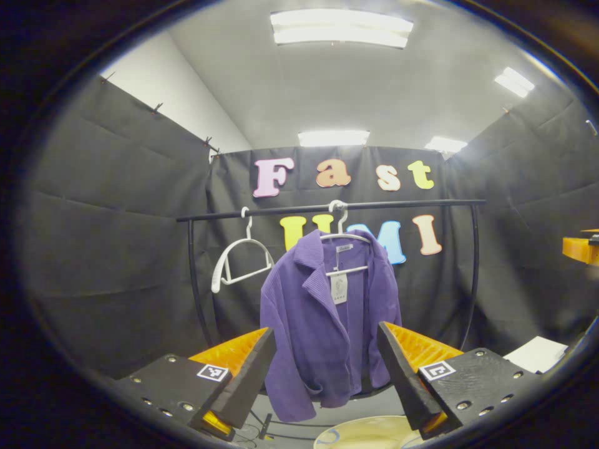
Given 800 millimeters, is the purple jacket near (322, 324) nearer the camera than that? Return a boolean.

true

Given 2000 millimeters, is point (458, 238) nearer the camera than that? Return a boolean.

true

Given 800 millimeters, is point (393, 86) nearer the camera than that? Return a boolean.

false

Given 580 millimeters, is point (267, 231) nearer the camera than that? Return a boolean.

false

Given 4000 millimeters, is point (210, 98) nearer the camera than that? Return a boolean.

true

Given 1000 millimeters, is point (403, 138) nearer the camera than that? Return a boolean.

false

